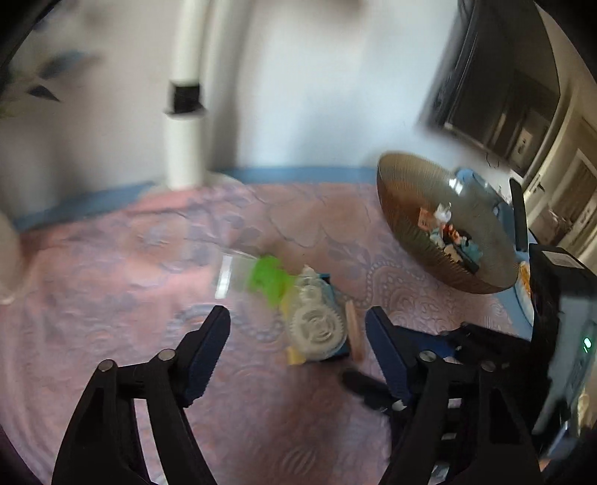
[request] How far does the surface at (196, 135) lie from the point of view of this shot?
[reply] Roughly 0.184 m from the viewpoint.
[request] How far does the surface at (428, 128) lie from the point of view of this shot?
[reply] Roughly 0.390 m from the viewpoint.
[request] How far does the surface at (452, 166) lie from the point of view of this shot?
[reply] Roughly 0.533 m from the viewpoint.
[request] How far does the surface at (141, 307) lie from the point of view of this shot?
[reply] Roughly 0.160 m from the viewpoint.
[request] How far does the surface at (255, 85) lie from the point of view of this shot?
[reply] Roughly 0.238 m from the viewpoint.
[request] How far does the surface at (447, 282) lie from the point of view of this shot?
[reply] Roughly 0.215 m from the viewpoint.
